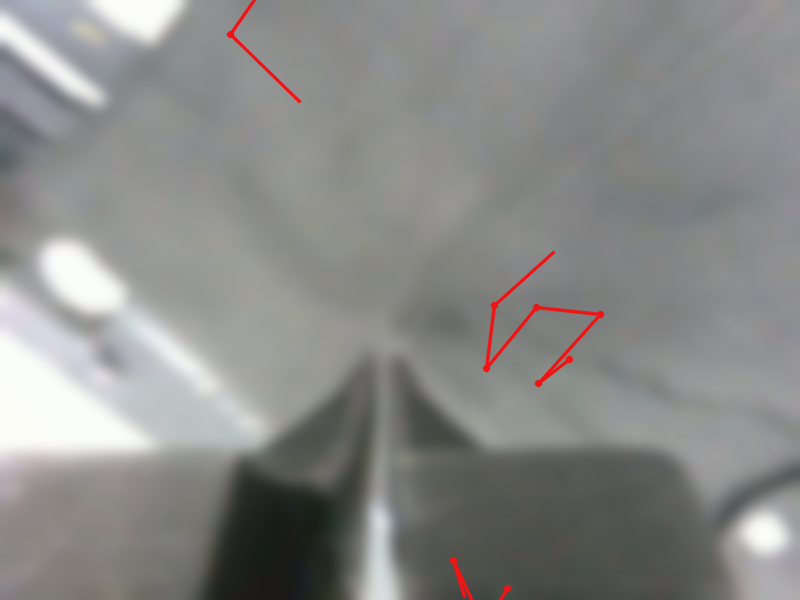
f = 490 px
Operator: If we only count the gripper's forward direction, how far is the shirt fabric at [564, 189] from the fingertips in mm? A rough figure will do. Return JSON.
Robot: {"result_mm": 18}
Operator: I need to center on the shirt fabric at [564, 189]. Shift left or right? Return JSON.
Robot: {"result": "right"}
